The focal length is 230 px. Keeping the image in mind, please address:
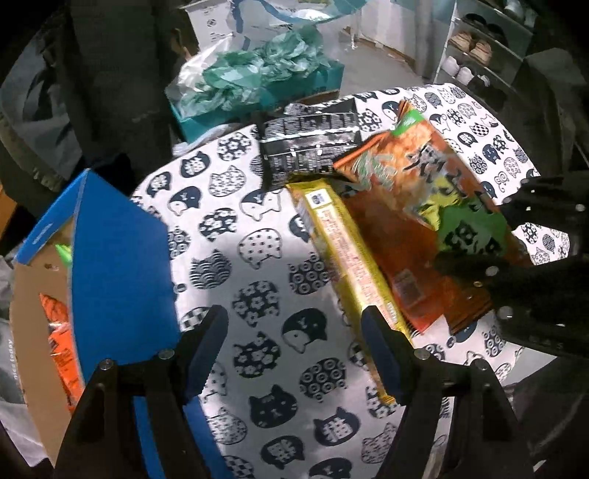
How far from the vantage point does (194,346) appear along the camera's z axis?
0.077m

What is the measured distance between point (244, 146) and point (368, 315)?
0.227 m

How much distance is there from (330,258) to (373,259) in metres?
0.035

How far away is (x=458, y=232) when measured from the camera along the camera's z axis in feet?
0.342

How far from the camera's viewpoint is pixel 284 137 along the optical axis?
0.195 m

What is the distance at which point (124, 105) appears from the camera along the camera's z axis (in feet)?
0.686

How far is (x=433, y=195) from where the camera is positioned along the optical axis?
4.39 inches

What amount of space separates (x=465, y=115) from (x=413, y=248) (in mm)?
321

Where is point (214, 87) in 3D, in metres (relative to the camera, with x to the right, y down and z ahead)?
(-0.120, -0.245, 0.265)

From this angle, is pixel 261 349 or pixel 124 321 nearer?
pixel 124 321

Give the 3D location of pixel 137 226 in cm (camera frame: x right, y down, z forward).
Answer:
(-12.6, -1.7, 15.1)

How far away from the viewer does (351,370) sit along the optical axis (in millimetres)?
167

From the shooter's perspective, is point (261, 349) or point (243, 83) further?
point (243, 83)

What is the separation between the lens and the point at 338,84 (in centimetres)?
38.2

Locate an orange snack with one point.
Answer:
(59, 332)

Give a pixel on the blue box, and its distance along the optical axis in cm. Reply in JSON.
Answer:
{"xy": [118, 265], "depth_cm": 11.7}

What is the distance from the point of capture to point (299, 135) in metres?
0.192

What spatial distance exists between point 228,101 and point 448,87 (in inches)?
15.94

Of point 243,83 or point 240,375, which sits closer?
point 240,375
